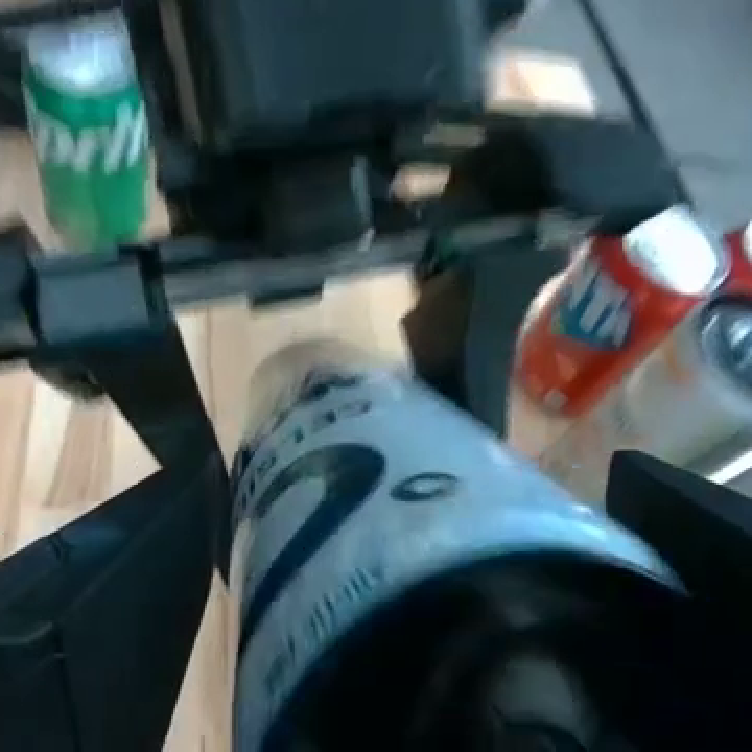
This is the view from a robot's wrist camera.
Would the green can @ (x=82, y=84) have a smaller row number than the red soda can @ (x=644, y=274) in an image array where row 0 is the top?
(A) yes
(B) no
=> A
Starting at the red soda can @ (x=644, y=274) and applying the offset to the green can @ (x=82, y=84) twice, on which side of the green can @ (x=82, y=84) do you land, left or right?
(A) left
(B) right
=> A
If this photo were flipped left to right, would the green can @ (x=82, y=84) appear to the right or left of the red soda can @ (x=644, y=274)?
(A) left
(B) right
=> B
